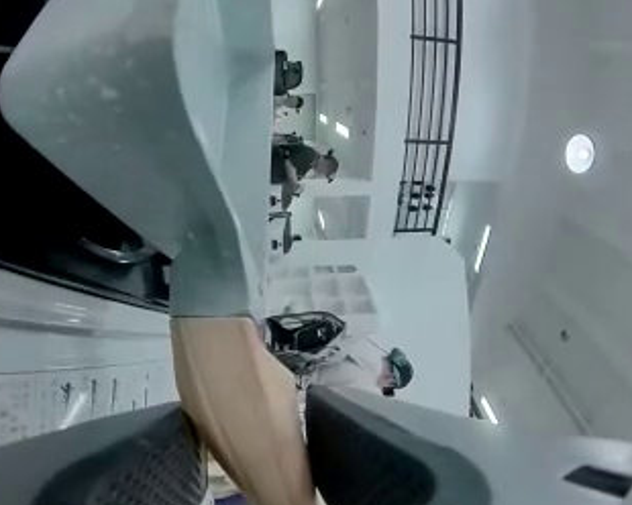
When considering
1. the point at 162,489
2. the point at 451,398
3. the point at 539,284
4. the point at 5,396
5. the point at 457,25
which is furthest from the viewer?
the point at 539,284

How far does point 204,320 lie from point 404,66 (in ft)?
15.650

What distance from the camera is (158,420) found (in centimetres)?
8.3

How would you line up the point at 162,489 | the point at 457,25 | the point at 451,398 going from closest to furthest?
the point at 162,489 → the point at 451,398 → the point at 457,25

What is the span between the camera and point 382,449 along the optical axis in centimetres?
7.6

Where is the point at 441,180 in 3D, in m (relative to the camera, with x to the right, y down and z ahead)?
(2.059, -1.154, 4.873)

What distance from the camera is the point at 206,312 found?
0.091m

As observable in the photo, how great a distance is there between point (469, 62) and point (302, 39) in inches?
104.69

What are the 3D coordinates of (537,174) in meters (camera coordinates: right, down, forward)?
(3.610, -1.209, 4.489)

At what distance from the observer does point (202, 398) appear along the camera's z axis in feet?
0.290

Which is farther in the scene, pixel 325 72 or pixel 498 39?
pixel 325 72

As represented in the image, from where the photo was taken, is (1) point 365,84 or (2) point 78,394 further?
(1) point 365,84

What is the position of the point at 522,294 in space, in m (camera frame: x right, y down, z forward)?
(3.781, 0.775, 5.234)

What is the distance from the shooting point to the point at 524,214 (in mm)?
4882

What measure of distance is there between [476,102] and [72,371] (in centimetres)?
543.6

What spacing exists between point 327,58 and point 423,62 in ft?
5.741

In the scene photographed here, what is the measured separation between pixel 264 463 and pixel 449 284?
4047 mm

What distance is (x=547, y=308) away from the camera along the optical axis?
15.729ft

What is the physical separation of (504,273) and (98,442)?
6.541m

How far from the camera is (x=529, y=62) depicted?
4.002m

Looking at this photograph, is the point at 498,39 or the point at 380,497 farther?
the point at 498,39

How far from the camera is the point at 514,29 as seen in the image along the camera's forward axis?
3730mm

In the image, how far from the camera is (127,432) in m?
0.071
